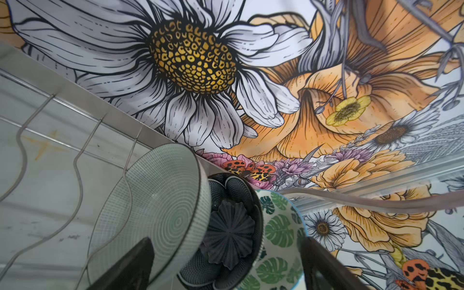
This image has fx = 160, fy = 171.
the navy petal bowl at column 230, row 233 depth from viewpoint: 20.6 cm
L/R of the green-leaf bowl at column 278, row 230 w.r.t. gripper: right
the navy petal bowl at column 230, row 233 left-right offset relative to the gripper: 0.6 cm right
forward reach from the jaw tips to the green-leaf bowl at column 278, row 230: 10.6 cm
